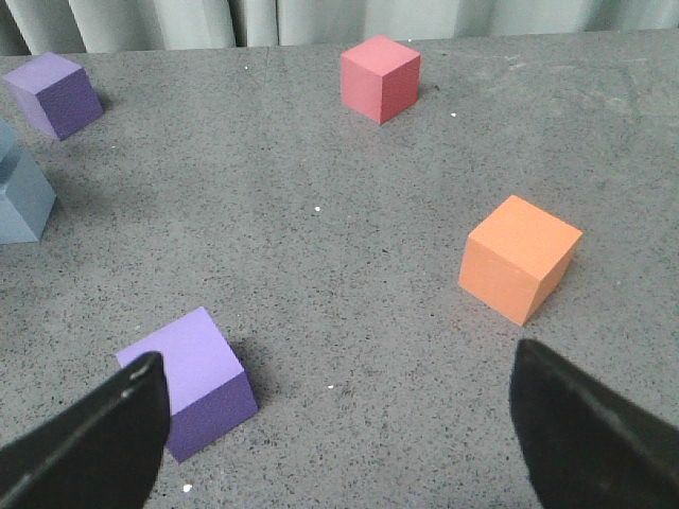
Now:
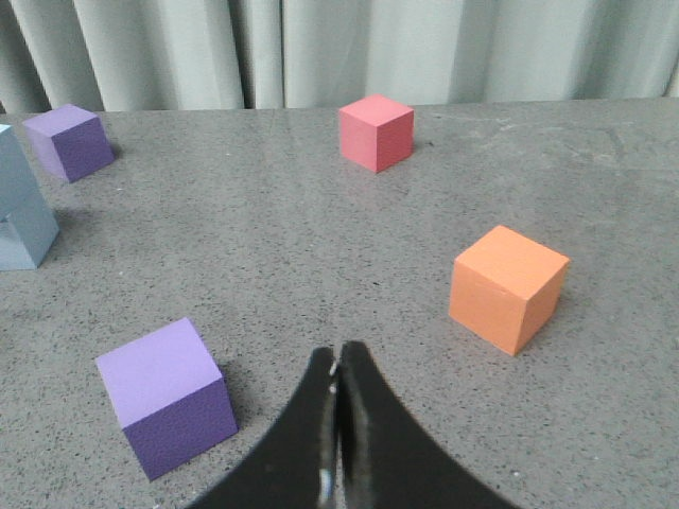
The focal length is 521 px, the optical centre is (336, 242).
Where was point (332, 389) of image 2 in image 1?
on the gripper
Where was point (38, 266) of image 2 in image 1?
[40, 238]
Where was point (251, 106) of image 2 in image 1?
[243, 43]
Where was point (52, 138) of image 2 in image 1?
[37, 95]
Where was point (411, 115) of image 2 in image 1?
[417, 60]
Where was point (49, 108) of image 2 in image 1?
[26, 51]
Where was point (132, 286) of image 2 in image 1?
[138, 259]
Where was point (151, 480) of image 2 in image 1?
[180, 462]
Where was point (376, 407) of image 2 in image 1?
on the gripper
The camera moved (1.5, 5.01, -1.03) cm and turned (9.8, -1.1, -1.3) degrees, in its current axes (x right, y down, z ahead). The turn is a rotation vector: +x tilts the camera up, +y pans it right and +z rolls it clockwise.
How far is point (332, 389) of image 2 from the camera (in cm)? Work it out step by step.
Same point in image 1: it moves with the camera, so can't triangulate
Estimated depth ≈ 9.3 cm
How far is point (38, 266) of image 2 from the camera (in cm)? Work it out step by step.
Same point in image 1: (40, 238)
Lens distortion: small
Without the rotation = (40, 238) rotated by (-9.8, 1.1, 1.3) degrees = (49, 321)
Disparity in y = 321 - 266 = 55 px
Pixels from centre = 321 - 242 = 79 px
Depth = (focal length × move down - pixels from centre × move ahead) / disparity = (521 × 5.01 - 79 × (-1.03)) / 55 = (2610.21 - (-81.37)) / 55 = 2691.58 / 55 = 48.9 cm
